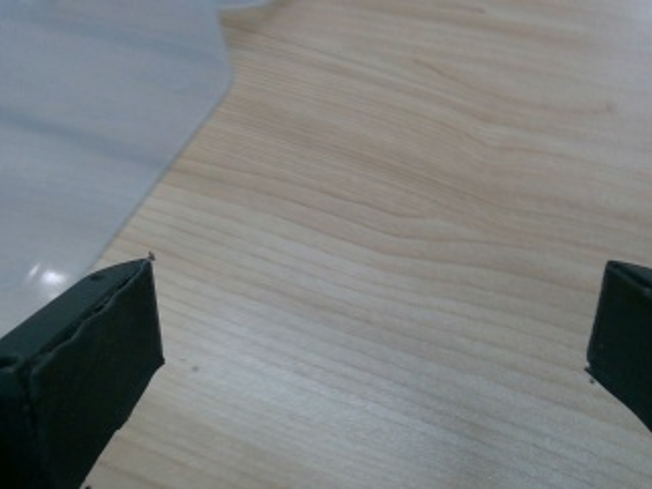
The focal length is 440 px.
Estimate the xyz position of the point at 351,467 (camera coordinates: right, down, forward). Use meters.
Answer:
(0.008, 0.066, 0.129)

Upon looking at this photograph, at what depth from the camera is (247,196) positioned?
0.185 meters

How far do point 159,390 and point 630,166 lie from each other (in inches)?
8.08

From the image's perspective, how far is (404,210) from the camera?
17.8 centimetres

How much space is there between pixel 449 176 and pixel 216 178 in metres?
0.099

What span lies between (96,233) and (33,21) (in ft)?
0.568

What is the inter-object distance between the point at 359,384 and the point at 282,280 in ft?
0.154

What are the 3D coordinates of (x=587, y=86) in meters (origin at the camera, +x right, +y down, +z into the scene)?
(0.129, -0.078, 0.214)

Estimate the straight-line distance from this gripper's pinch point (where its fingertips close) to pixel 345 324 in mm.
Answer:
46

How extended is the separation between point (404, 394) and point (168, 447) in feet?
0.245

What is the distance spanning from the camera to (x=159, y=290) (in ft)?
0.536

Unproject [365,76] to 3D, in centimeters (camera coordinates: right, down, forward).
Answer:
(2.0, -8.5, 22.4)

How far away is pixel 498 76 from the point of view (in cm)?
22.0

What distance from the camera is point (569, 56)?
227 mm

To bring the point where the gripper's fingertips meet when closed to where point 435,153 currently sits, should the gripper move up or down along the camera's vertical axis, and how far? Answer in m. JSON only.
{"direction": "up", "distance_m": 0.048}

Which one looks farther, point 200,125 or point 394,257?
point 200,125

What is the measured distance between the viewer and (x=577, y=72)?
220 millimetres

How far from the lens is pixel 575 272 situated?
0.526 feet

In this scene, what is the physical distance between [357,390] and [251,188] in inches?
3.70

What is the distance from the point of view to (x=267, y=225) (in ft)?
0.582

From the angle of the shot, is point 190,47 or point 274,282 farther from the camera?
point 190,47

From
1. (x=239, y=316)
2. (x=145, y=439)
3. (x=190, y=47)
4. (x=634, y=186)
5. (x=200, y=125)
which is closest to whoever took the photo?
(x=145, y=439)

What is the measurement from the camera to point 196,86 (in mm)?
225

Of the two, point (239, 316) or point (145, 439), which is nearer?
point (145, 439)

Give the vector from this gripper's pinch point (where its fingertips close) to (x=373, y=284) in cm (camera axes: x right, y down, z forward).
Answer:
(0.7, 0.6, 4.9)

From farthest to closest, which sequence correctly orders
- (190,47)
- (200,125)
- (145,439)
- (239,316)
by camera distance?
(190,47), (200,125), (239,316), (145,439)

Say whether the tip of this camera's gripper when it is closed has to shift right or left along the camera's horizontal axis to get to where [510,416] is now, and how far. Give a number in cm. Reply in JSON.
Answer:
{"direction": "right", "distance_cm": 4.6}
